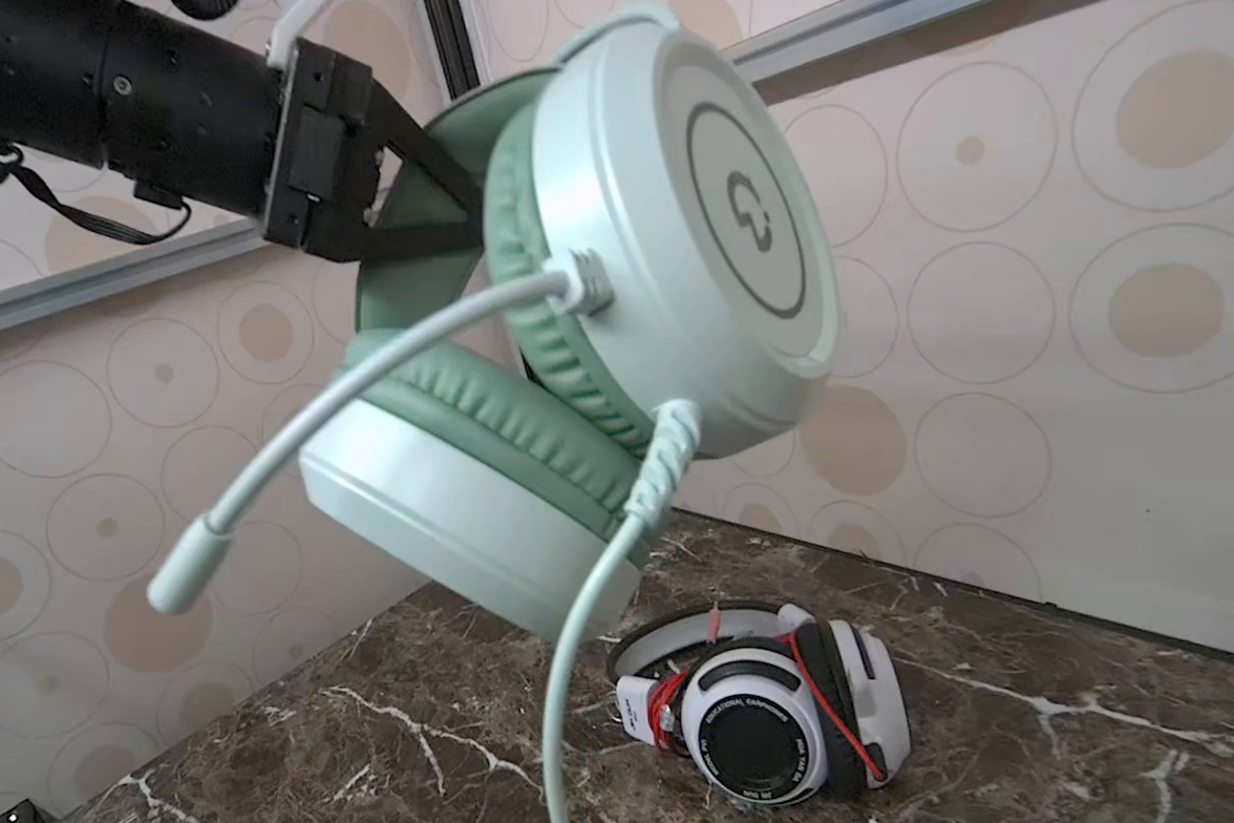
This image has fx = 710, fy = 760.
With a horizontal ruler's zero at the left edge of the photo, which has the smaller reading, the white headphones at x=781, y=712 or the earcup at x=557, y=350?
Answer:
the earcup
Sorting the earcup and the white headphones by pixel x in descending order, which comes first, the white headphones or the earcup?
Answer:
the white headphones
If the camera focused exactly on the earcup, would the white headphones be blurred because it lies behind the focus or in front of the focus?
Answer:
behind the focus
